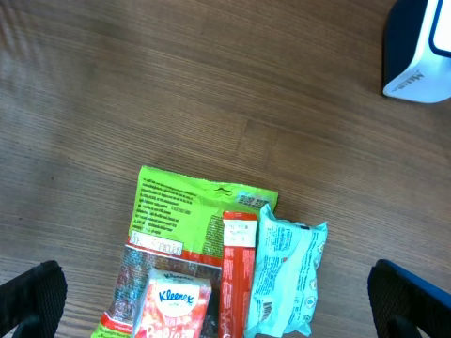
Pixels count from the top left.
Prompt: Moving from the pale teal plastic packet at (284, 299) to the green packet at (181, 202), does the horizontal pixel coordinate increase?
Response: No.

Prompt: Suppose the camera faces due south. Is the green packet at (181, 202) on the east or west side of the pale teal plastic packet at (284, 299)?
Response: East.

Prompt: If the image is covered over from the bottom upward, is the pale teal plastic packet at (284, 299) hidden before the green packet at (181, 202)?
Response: Yes.

